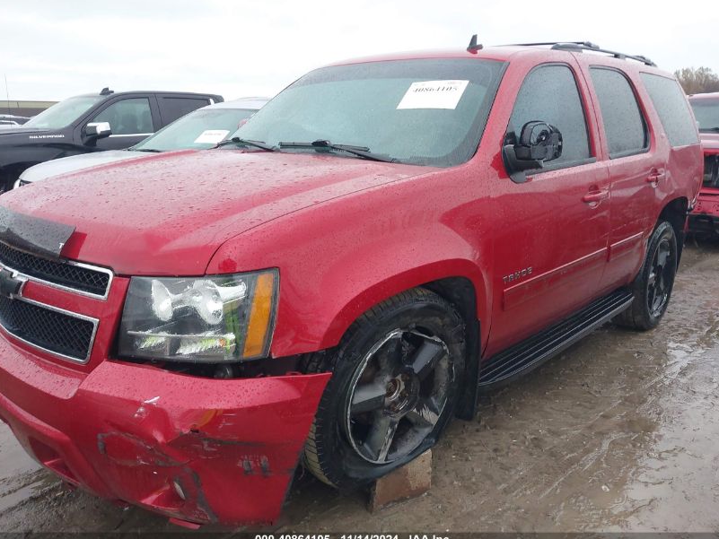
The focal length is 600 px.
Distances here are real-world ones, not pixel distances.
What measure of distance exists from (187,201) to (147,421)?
757mm

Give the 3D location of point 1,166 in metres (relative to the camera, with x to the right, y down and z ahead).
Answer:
(-4.04, -1.16, 6.75)

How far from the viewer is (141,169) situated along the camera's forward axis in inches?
103

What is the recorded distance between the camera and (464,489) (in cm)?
250

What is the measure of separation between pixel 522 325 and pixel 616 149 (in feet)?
4.27

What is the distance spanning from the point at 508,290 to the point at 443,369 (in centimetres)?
48

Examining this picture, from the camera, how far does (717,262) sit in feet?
21.7

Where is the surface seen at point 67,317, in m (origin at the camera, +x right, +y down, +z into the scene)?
(-0.90, 0.15, 1.86)

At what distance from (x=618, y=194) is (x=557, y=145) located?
940 mm

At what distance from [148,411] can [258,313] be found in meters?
0.40

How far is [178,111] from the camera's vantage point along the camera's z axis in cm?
803

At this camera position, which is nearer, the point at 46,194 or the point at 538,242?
the point at 46,194

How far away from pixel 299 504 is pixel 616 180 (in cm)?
238

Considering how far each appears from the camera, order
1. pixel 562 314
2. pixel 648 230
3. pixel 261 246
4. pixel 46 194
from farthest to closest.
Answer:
pixel 648 230 > pixel 562 314 > pixel 46 194 > pixel 261 246

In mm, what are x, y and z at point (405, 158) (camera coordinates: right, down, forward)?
(195, -475, 2559)

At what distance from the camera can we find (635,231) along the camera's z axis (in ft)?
12.1

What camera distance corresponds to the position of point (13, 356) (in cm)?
201

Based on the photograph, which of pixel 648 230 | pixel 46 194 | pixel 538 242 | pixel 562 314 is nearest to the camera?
pixel 46 194

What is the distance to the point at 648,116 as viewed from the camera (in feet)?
12.7

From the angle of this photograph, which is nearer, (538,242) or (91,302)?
(91,302)

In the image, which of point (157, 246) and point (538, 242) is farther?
point (538, 242)

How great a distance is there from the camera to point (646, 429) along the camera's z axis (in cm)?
300

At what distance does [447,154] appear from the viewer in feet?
8.27
